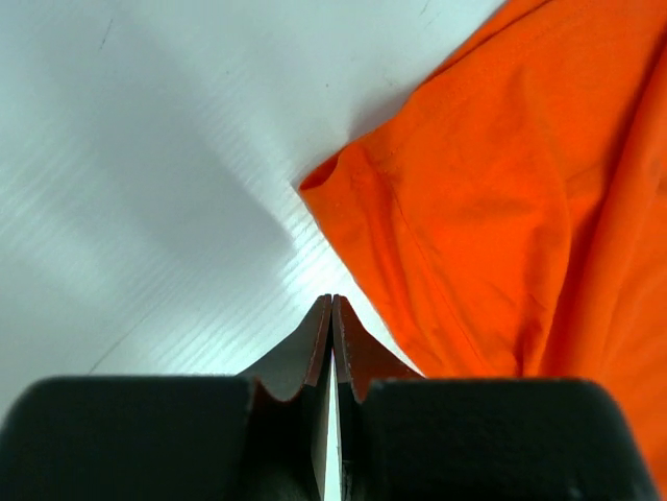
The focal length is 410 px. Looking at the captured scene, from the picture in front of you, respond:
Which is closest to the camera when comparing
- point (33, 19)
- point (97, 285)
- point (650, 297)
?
point (33, 19)

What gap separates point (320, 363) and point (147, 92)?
5.00 inches

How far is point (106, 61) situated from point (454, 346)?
20.7 centimetres

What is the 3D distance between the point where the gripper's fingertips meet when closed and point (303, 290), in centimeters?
4.5

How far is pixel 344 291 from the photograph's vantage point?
198mm

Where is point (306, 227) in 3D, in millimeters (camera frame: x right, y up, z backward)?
(-13, 13, -185)

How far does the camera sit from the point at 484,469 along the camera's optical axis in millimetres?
29

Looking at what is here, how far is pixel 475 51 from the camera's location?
0.605 ft

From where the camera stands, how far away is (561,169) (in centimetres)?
21.6

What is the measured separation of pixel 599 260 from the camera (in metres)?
0.224

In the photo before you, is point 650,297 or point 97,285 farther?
point 650,297

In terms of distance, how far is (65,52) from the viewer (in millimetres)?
142

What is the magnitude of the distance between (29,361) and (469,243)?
0.673ft

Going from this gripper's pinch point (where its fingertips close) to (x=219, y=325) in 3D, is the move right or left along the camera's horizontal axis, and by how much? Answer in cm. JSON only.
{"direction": "left", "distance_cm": 5.1}

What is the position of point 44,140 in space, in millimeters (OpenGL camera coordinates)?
(-106, 42, -147)

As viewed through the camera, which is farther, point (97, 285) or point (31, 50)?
point (97, 285)

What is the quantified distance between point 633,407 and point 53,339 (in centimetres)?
35.5

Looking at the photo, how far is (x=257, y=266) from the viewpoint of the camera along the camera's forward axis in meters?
0.182

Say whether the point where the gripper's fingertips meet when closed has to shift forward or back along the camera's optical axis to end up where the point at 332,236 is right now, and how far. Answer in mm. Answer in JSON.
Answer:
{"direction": "forward", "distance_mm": 39}

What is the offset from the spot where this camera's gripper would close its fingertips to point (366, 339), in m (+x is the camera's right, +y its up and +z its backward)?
(0.009, -0.003, 0.049)

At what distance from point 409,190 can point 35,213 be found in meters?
0.154

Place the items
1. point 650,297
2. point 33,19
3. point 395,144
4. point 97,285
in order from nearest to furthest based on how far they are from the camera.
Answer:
point 33,19, point 97,285, point 395,144, point 650,297

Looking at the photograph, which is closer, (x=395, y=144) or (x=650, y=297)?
(x=395, y=144)

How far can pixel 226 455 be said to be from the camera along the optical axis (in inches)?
1.19

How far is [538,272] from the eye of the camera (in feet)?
0.749

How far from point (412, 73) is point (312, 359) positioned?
145mm

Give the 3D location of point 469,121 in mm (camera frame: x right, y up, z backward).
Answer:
(63, 64, -194)
